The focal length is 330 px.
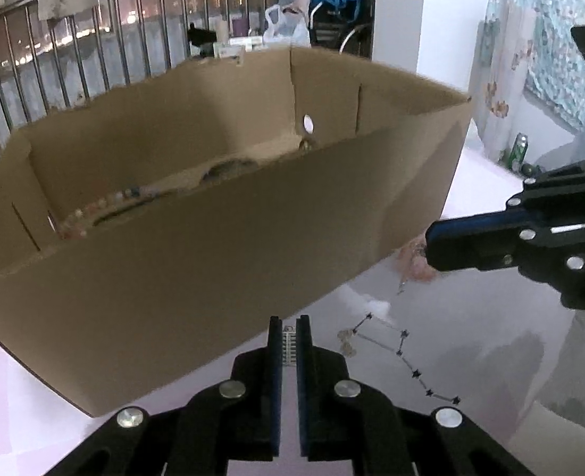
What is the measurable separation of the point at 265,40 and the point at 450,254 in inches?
50.73

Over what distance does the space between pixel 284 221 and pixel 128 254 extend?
66mm

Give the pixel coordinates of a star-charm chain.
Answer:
(399, 350)

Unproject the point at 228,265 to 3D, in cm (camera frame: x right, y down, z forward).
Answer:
(-2.7, 1.2, 13.5)

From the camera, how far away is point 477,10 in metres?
1.124

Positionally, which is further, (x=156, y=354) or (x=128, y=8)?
(x=128, y=8)

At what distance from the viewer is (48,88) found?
153.3 centimetres

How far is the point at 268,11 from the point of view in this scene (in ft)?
3.584

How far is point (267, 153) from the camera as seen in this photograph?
1.149 ft

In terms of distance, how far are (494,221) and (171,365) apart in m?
0.172

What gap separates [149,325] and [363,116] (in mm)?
255

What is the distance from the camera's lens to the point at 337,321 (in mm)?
195

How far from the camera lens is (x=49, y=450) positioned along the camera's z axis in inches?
4.67

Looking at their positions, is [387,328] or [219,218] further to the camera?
[387,328]

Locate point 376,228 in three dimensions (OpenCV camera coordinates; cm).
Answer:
(5.1, -0.6, 19.5)

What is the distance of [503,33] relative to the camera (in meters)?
1.036

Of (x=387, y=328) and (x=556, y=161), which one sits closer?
(x=387, y=328)

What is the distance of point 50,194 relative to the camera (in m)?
0.245
